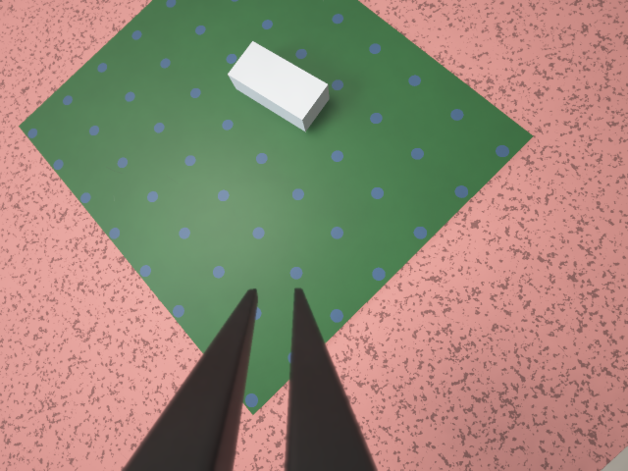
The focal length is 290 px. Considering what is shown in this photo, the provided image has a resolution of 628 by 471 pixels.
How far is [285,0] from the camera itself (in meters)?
0.272

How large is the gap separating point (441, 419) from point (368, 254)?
128 mm

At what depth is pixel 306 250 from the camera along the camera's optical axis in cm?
23.6

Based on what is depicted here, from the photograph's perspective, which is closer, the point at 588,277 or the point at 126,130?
the point at 588,277

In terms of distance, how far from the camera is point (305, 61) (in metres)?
0.261

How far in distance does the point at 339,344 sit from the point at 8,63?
0.426 metres

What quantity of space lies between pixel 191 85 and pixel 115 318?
0.216 metres

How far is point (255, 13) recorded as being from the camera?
273 millimetres

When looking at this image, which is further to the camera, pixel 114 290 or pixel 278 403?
pixel 114 290

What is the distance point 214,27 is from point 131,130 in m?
0.123

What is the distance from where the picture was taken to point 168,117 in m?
0.268

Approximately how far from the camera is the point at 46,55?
0.294 meters

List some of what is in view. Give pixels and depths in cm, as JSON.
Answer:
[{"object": "block", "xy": [280, 85], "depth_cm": 23.8}]

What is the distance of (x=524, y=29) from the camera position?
0.244 metres

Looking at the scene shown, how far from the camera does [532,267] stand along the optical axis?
217mm

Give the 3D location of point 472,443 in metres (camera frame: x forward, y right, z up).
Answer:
(0.205, 0.111, -0.145)

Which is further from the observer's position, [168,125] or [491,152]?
[168,125]

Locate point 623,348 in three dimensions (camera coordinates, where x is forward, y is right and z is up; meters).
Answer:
(0.204, 0.215, -0.079)
